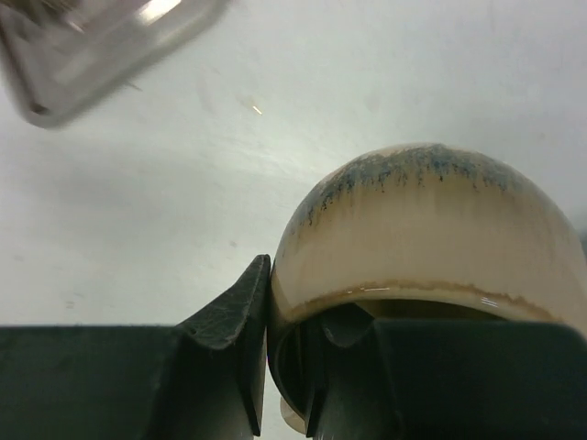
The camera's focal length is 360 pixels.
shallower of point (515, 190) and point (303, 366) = point (515, 190)
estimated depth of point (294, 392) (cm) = 12
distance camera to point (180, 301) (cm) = 35
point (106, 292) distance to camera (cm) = 37
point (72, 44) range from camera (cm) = 37
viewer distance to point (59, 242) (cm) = 38
